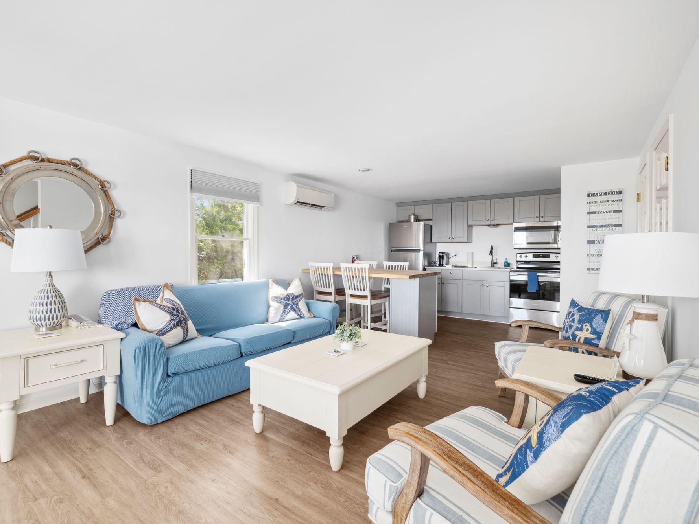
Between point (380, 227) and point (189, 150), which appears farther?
point (380, 227)

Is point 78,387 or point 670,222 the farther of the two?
point 78,387

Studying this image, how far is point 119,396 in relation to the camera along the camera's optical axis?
2.62 meters

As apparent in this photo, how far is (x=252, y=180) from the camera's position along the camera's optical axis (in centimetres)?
432

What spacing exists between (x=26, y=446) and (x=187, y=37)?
2.59 meters

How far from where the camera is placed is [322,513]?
1607 mm

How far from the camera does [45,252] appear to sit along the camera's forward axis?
2.24 meters

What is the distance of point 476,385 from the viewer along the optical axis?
316cm

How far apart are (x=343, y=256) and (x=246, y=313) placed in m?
2.56

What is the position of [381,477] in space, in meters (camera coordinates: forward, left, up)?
(1.21, -0.11, -0.75)

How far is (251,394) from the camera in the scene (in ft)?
7.55

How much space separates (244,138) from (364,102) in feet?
4.54

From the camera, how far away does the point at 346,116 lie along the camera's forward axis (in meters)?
2.80

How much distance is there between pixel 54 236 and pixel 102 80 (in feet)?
3.48

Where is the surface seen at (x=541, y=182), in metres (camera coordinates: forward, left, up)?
(5.32, -2.95, 1.22)

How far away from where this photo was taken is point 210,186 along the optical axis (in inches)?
151

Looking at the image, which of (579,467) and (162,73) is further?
(162,73)

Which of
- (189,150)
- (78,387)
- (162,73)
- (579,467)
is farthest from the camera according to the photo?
(189,150)

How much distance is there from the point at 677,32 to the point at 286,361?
281 centimetres

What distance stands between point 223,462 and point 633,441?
2025 millimetres

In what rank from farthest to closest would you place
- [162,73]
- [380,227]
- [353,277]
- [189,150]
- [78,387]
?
[380,227]
[353,277]
[189,150]
[78,387]
[162,73]

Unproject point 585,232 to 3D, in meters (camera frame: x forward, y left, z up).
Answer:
(4.25, -2.89, 0.36)

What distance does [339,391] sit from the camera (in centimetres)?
187
